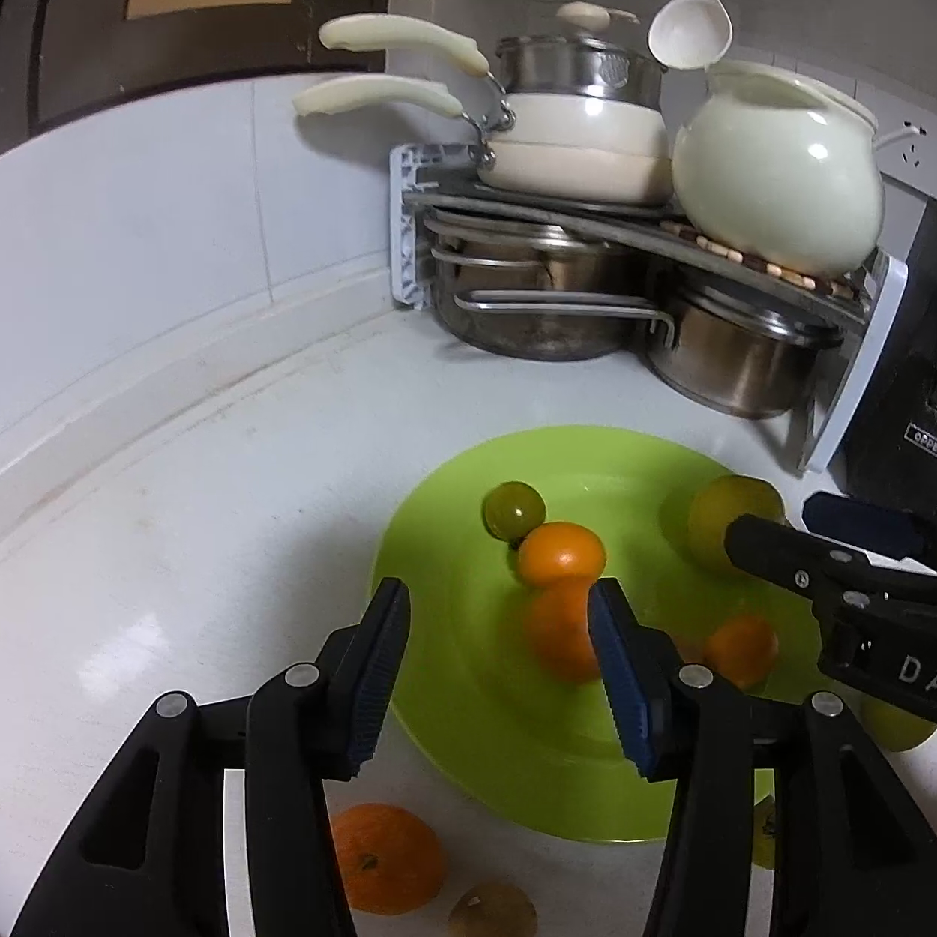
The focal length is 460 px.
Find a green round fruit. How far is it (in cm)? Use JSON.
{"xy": [513, 508], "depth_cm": 21.1}
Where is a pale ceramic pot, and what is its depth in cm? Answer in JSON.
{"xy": [776, 174], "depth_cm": 18.4}
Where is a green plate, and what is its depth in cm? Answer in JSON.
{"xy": [526, 742], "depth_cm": 14.4}
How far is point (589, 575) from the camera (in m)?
0.189
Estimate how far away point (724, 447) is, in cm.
30.5
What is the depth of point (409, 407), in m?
0.315
